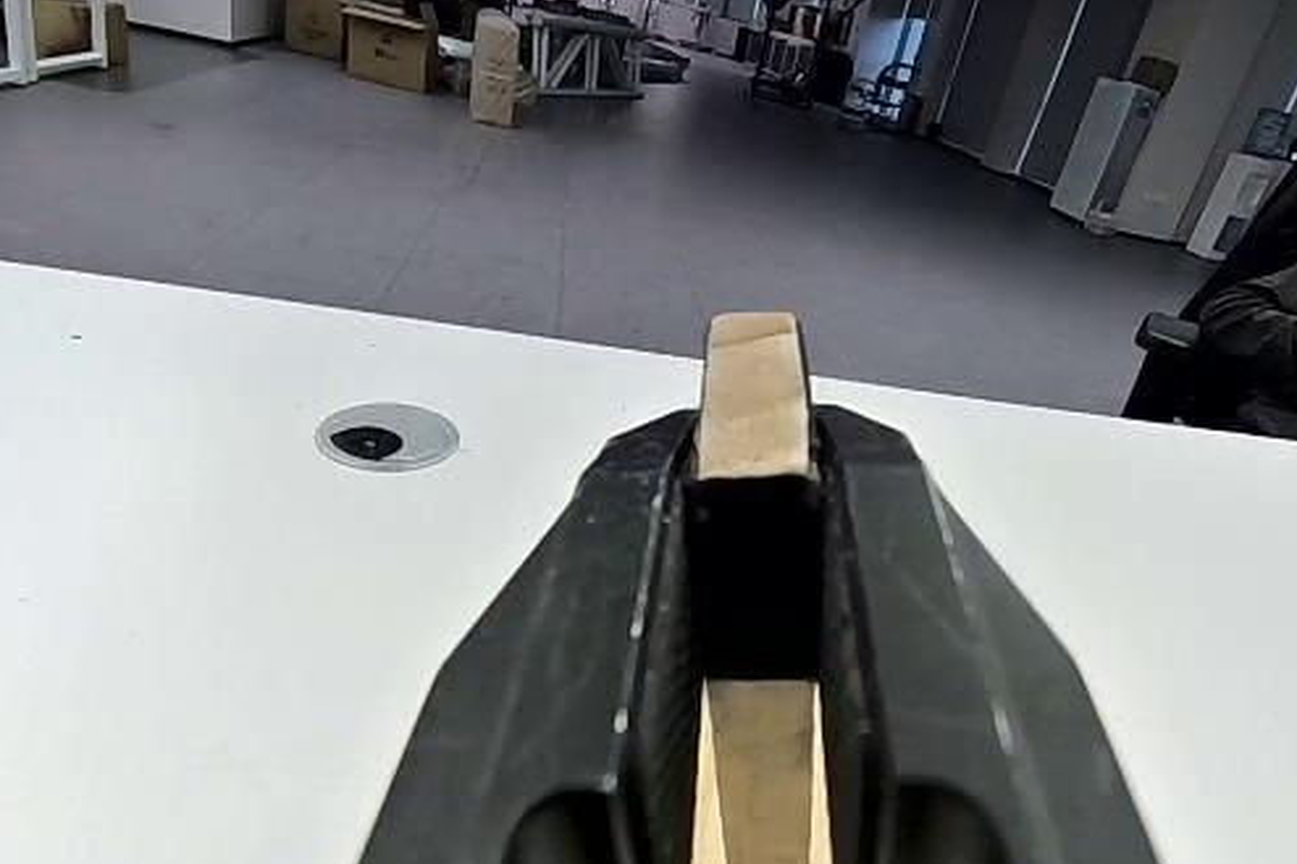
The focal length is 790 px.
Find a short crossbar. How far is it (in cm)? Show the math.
Position in the image: (754, 416)
Edges: (702, 397), (809, 397)
Apparent size = 809 - 702 = 107 px
True size ≈ 1.2 cm
Distance = focal length * true size / apparent size = 790 * 1.2 / 107 = 8.9 cm
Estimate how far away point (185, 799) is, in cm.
20.1
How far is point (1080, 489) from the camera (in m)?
0.474
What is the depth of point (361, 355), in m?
0.416
